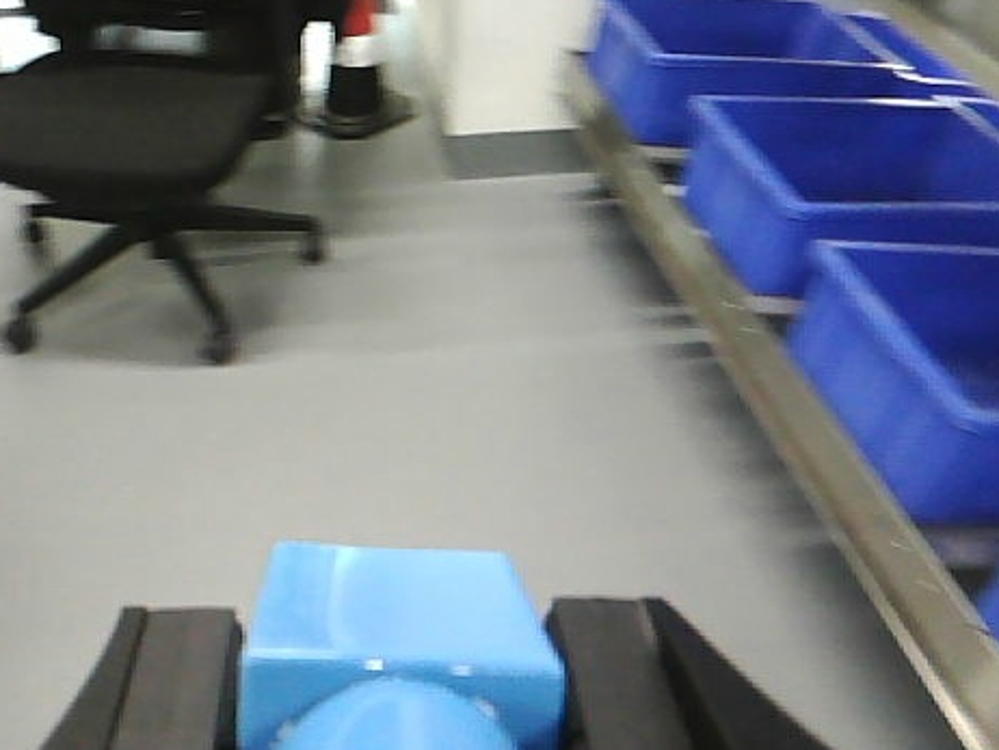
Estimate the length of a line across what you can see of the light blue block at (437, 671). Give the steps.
True span ≈ 3.0 cm
Edge pixels: (243, 671), (561, 671)
Span in pixels = 561 − 243 = 318 px
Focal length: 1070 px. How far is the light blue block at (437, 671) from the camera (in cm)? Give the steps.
Depth = focal length × true span ÷ span in pixels = 1070 × 3.0 ÷ 318 = 10.1 cm
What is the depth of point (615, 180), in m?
1.899
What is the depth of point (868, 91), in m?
1.850
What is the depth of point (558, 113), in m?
2.378
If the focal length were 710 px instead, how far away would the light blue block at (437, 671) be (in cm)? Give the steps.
Depth = focal length × true span ÷ span in pixels = 710 × 3.0 ÷ 318 = 6.7 cm
